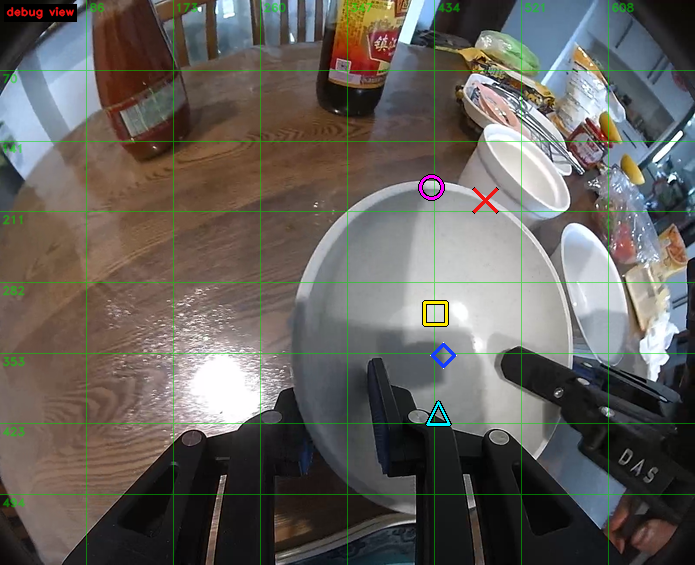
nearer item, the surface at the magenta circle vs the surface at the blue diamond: the surface at the magenta circle
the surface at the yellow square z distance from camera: 5.8 inches
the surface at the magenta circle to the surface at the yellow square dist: 2.8 inches
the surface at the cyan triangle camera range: 5.2 inches
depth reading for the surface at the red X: 4.6 inches
